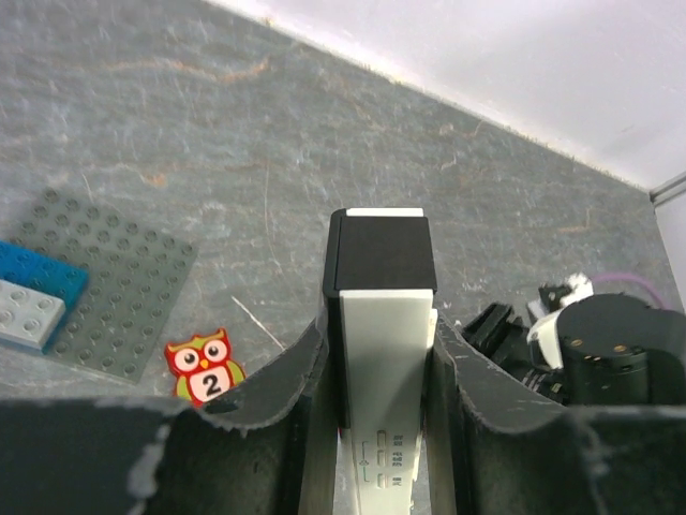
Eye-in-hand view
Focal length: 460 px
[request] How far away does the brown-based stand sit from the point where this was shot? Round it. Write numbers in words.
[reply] not found
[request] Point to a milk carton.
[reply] milk carton not found
[request] how far away is the spot at pixel (x=62, y=109) from the camera in this shot
Round it. Write numbers in words.
[reply] forty-five centimetres
[request] distance from camera to the spot at pixel (x=321, y=98)? Round it. Write numbers in words.
[reply] fifty-nine centimetres
[request] distance camera the grey studded plate
Round it. Write numbers in words.
[reply] thirty-nine centimetres
[request] Tell me how far into the scene the white remote control sits, measured from the camera. Round it. Write numbers in words.
[reply] ten centimetres
